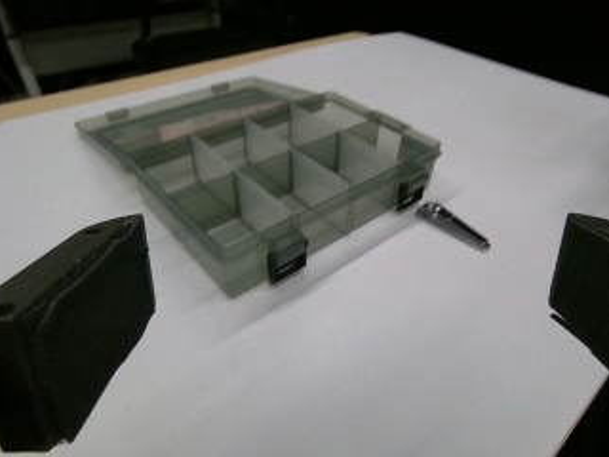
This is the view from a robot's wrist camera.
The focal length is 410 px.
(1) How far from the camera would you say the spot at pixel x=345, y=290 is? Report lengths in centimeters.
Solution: 25 centimeters
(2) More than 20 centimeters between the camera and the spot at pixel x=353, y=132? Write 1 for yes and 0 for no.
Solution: 1
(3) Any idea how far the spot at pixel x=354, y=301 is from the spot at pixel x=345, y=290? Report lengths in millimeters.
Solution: 10 millimeters
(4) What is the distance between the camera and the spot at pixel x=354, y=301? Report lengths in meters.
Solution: 0.25 meters
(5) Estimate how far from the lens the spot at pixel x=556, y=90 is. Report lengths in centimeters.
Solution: 52 centimeters
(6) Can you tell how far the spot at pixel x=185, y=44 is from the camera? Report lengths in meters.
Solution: 1.25 meters
